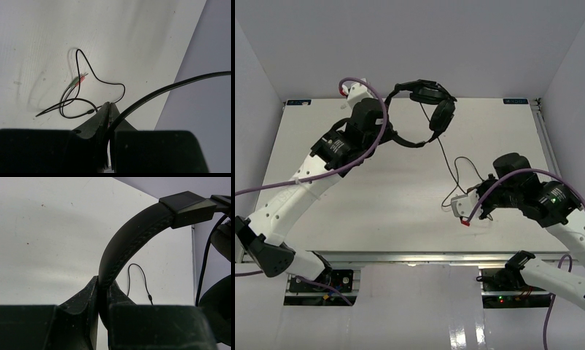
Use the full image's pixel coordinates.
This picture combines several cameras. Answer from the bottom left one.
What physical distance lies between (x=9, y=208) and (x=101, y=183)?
325 millimetres

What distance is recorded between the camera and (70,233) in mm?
477

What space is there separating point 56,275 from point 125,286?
0.23 m

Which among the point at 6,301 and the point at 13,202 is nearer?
the point at 6,301

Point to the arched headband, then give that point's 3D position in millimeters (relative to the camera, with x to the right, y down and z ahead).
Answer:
(136,234), at (13, -17, 91)

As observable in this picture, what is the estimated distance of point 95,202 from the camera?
0.54 metres

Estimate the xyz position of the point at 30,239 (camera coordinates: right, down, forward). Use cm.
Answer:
(-24.0, -6.8, 42.0)

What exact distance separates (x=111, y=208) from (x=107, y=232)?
0.10m

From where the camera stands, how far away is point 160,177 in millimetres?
590

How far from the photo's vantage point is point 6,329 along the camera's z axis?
0.098ft

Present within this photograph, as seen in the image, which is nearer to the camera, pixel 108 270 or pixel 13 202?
pixel 108 270

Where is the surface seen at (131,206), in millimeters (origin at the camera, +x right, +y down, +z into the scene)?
(64, -228, 615)

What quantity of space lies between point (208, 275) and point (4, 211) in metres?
0.83

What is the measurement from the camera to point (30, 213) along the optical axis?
0.43 meters

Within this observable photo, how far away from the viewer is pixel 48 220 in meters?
0.45

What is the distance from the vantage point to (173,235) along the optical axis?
0.71 m

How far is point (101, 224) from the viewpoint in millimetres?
537

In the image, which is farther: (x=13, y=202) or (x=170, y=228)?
(x=170, y=228)
